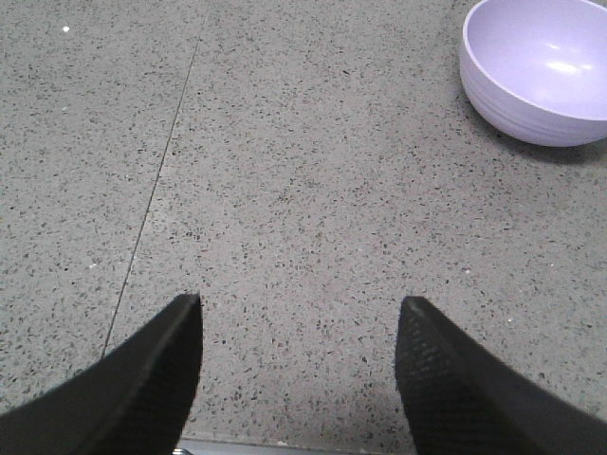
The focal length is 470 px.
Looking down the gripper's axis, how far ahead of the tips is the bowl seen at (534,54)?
I'd say 28.7 cm.
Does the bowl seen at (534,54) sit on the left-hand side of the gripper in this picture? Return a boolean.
False
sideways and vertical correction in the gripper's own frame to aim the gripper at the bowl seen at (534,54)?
Shift 18.5 cm right and 5.4 cm up.
